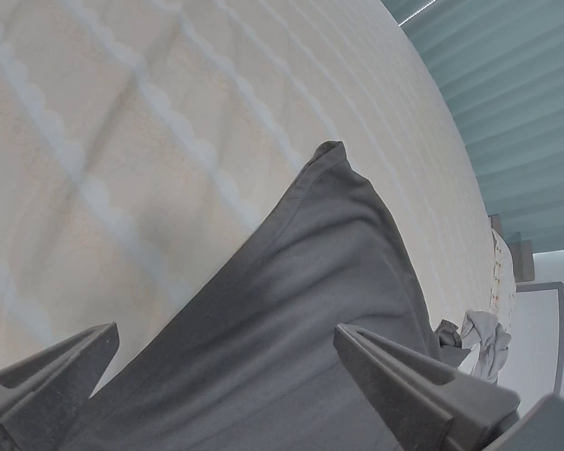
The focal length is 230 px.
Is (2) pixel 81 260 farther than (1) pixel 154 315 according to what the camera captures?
No

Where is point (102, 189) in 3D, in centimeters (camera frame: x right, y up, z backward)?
(-10.7, 2.1, -11.4)

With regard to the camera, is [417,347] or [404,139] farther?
[404,139]

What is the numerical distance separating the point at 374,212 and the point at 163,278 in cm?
23.8

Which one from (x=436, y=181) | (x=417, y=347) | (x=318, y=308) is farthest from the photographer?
(x=436, y=181)

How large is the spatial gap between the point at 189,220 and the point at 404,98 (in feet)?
1.84

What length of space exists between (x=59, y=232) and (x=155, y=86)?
0.408 feet

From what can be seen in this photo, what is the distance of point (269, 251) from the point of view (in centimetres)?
18.0

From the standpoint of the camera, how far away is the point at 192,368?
0.436 ft

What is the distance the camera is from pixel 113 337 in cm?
7.5

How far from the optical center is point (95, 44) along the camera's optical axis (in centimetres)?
11.1

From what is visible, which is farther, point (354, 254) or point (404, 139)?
point (404, 139)

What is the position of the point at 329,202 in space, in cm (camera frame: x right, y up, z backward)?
(4.5, 2.2, -22.8)

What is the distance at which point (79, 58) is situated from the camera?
104mm

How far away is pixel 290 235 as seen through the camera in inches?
7.67

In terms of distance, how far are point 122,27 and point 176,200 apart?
0.16 meters

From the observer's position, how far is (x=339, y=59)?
0.32 meters

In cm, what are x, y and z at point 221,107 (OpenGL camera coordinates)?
(-4.6, 9.7, -17.4)

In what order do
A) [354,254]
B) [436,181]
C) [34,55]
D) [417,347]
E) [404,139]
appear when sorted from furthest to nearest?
1. [436,181]
2. [404,139]
3. [417,347]
4. [354,254]
5. [34,55]

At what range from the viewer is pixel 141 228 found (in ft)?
0.42

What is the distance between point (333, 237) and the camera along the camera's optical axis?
22.7 cm

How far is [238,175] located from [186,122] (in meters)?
0.06

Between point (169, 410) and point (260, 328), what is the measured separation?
86mm
